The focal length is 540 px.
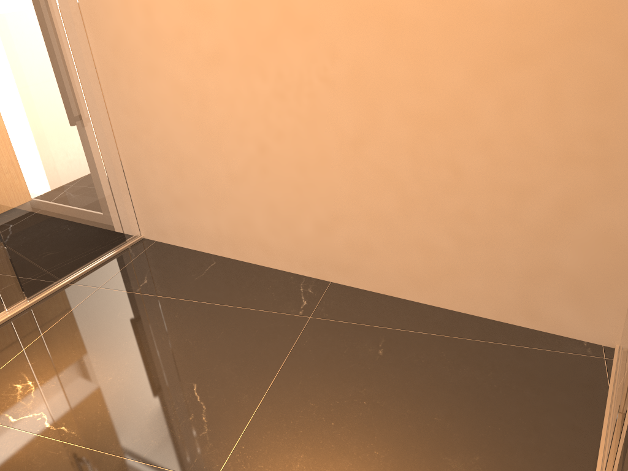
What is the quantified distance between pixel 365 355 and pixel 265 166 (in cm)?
113

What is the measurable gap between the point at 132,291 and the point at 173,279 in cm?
24

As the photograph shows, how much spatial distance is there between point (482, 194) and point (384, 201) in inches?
18.6

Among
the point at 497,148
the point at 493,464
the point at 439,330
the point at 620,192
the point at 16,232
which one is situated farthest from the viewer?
the point at 16,232

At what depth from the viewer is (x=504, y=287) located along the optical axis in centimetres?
249

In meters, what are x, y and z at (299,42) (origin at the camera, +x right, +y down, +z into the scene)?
(-0.07, -0.88, 2.47)

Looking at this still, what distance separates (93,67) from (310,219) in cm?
160

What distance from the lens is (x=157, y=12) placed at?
2.81 m

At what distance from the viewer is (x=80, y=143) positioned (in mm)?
3214

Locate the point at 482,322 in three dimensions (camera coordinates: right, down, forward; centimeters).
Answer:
(80, 41, 259)

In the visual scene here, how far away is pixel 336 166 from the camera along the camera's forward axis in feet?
8.75

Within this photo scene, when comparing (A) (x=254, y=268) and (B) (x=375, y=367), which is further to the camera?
(A) (x=254, y=268)

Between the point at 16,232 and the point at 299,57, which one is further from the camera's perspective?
the point at 16,232

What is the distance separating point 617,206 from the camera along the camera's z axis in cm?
209

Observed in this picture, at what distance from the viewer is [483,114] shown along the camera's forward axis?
86.2 inches

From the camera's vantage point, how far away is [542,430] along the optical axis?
2000 mm

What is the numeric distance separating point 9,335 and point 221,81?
68.3 inches

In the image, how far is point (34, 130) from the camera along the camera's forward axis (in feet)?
9.69

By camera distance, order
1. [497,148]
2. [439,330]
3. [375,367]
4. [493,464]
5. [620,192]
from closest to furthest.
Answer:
1. [493,464]
2. [620,192]
3. [497,148]
4. [375,367]
5. [439,330]

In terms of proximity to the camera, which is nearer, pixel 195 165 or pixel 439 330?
pixel 439 330

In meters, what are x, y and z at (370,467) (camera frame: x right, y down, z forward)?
(0.20, 0.82, 1.93)

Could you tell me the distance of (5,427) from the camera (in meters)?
2.27

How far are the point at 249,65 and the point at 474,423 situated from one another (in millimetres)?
1898
